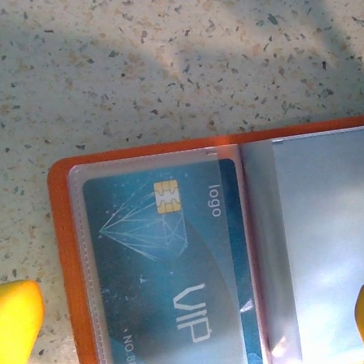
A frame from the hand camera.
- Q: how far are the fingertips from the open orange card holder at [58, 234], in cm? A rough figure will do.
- ~5 centimetres
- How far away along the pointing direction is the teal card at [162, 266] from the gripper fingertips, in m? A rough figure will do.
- ~0.02 metres
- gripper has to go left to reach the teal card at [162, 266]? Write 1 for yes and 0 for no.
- 1
